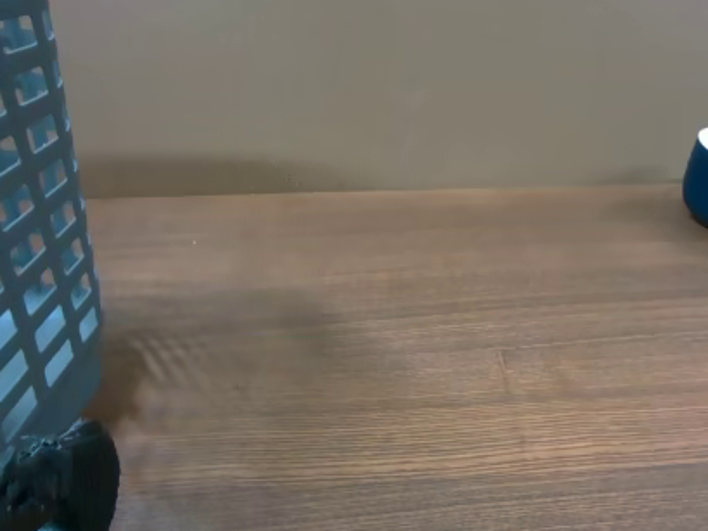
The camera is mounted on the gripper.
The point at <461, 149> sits 60 centimeters from the camera.
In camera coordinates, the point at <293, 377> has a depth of 37 centimeters.
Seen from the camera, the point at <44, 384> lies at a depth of 31 centimeters.
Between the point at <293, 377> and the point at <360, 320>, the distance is 7 centimeters.
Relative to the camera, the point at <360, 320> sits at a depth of 42 centimeters.
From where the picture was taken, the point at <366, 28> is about 54 centimeters away.
